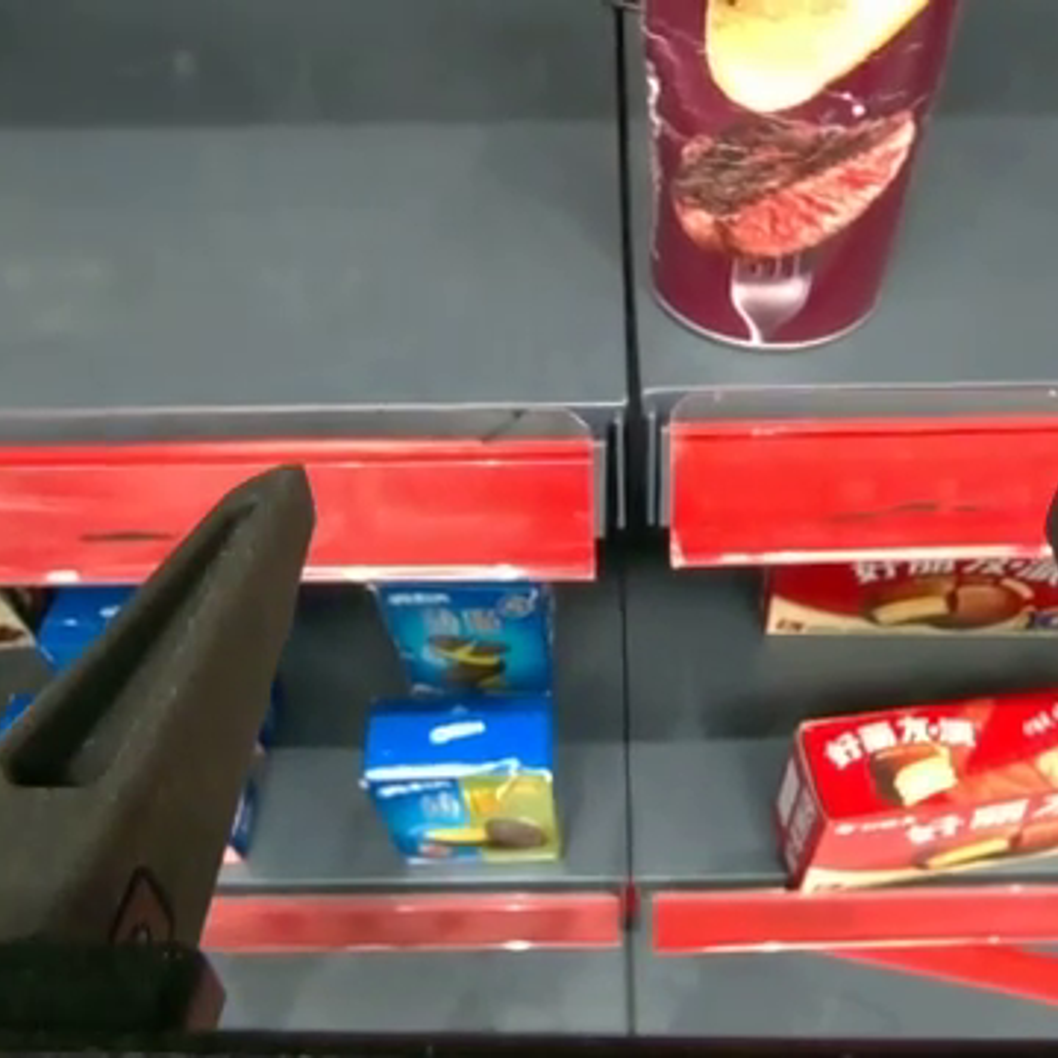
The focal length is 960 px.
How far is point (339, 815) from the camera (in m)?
0.59
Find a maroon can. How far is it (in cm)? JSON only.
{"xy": [789, 77], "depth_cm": 20.5}
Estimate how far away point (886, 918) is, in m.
0.58
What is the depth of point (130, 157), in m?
0.32
